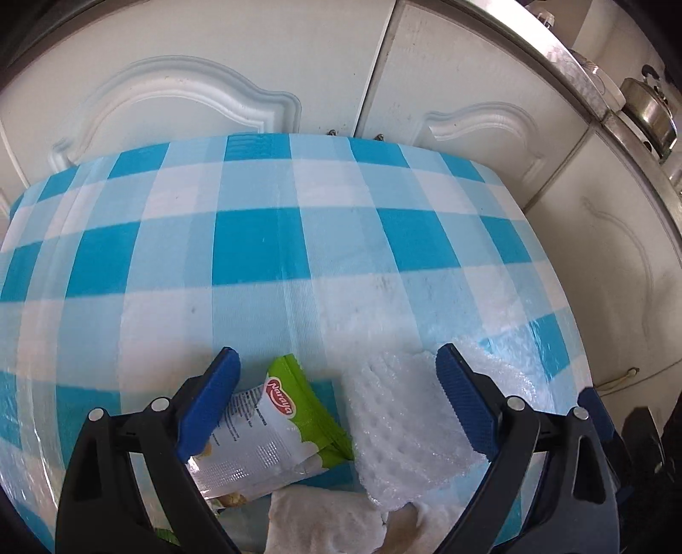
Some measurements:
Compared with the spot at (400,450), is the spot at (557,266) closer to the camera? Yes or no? No.
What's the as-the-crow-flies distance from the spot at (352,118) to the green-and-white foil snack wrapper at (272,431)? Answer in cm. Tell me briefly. I'd say 26.1 centimeters.
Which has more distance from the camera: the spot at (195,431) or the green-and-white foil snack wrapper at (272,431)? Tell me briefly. The green-and-white foil snack wrapper at (272,431) is further.
